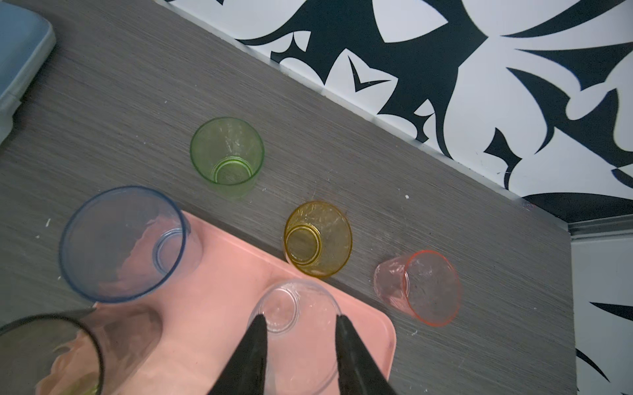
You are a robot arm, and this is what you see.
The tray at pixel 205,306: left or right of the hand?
Left

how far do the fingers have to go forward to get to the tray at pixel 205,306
0.14 meters

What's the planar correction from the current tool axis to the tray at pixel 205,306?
Left by 0.13 meters, then down by 0.16 meters

